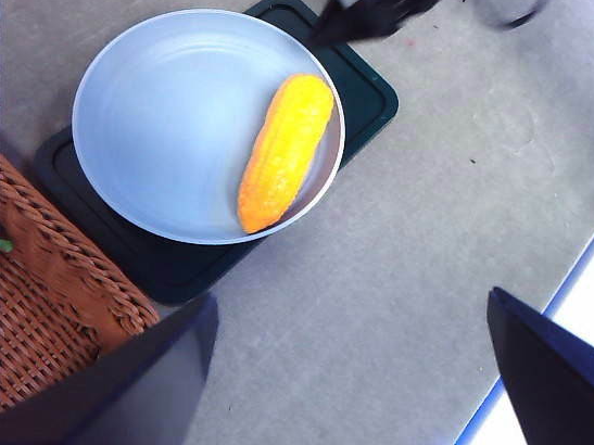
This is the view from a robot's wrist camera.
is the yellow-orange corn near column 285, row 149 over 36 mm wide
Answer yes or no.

yes

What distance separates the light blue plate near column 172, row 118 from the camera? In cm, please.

40.0 cm

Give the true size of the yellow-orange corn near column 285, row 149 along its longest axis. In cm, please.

13.3 cm

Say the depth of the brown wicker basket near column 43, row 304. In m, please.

0.331 m

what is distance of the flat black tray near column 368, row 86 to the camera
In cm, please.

45.9 cm

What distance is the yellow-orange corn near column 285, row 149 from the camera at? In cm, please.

36.1 cm

